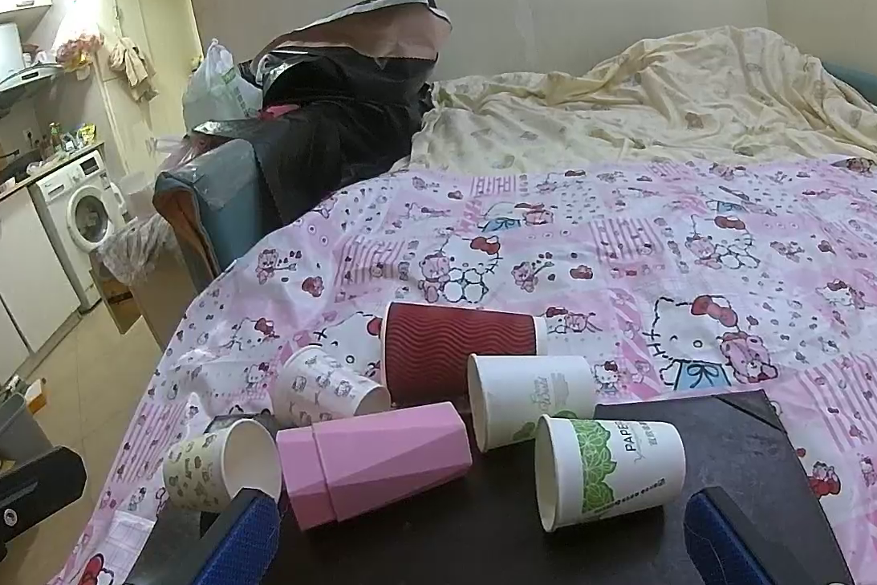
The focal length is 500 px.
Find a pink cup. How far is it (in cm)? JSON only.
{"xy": [342, 468], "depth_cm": 28.1}
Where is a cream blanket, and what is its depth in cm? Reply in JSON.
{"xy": [725, 95], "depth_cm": 115.1}
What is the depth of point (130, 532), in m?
0.306
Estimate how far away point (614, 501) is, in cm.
26.4
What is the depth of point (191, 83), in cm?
99.2
